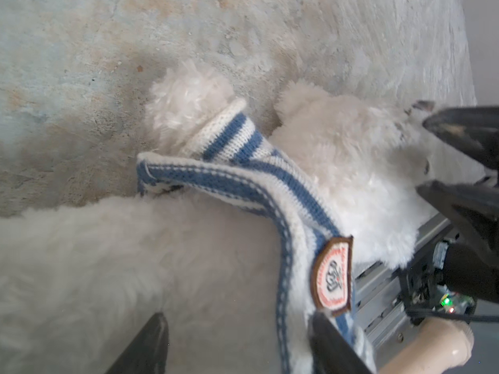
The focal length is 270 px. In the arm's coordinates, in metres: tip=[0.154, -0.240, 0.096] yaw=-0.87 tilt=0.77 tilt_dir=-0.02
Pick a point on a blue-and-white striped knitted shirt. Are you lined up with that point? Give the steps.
Blue-and-white striped knitted shirt: pixel (238, 173)
Going straight down, the gripper lands at: (156, 270)
Error right in the picture ≈ 0.010 m
Error up in the picture ≈ 0.052 m
Picture right, in the arm's axes = (cos(yaw), sin(yaw)) = (cos(-0.87), sin(-0.87)) = (0.645, -0.764)
Picture up, in the arm's axes = (-sin(yaw), cos(yaw)) = (0.764, 0.645)
Move = error right × picture right + error up × picture up = 0.010 × (0.645, -0.764) + 0.052 × (0.764, 0.645) = (0.046, 0.026) m
Goal = tip + move = (0.154, -0.240) + (0.046, 0.026) = (0.200, -0.214) m
Length of the move = √(0.046² + 0.026²) = 0.053 m
Lined up (within 0.02 m)? 0.053 ≥ 0.02, so no
